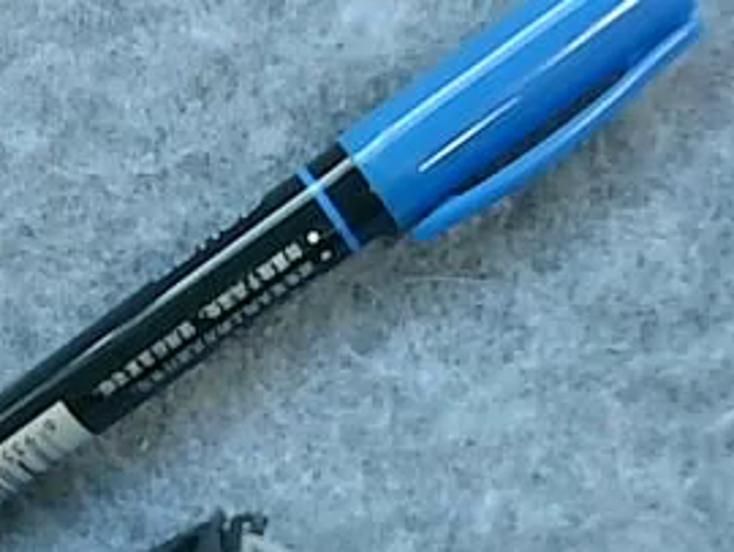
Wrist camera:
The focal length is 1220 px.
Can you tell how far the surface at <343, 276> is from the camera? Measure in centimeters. about 14.1 centimeters
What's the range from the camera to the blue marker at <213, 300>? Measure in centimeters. about 13.3 centimeters
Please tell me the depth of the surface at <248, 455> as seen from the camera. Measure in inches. about 5.4 inches
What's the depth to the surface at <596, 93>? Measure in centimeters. about 13.2 centimeters
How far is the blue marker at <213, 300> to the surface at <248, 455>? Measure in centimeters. about 1.9 centimeters
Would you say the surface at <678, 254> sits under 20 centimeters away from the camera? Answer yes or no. yes
